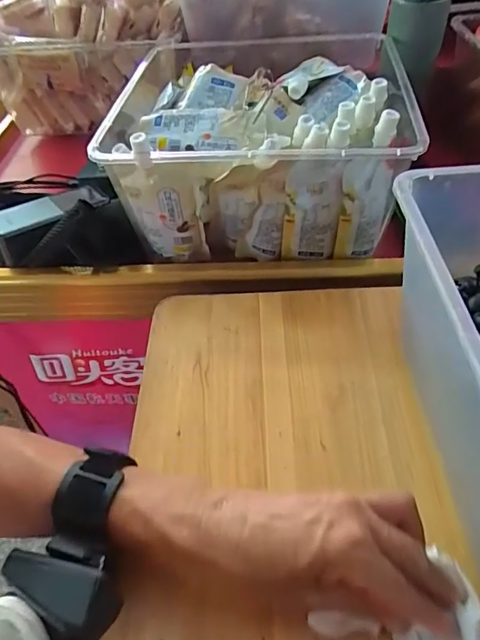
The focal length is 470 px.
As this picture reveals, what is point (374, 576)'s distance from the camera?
243 millimetres

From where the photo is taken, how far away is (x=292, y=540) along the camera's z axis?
24.3cm

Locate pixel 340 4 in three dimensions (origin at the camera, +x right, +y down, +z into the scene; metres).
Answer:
(0.132, -0.414, 0.618)

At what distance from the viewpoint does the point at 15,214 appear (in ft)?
1.72

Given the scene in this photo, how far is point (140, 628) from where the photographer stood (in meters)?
0.28

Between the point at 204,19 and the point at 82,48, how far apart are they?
170 mm

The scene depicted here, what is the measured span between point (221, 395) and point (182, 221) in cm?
18.5

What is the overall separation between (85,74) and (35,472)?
1.899 feet

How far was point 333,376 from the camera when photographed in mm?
393

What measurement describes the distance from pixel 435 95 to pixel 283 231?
0.32m

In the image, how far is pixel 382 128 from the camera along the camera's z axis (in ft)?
1.35

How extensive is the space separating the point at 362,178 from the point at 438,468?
25.1 cm

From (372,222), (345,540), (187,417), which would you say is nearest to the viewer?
(345,540)

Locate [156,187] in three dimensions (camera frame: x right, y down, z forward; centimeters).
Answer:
(-8.0, -12.7, 45.1)

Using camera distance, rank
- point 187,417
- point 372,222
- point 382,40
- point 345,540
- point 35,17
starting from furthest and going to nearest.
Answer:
point 35,17
point 382,40
point 372,222
point 187,417
point 345,540

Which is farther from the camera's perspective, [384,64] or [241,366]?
[384,64]

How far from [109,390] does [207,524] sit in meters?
0.46

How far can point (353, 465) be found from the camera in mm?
344

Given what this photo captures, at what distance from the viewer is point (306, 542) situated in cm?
24.1

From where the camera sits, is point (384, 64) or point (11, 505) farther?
point (384, 64)

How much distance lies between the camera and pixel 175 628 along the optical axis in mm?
280

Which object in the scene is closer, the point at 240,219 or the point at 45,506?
the point at 45,506

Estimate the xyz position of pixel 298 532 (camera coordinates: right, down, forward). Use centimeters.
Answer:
(3.0, 11.0, 24.5)
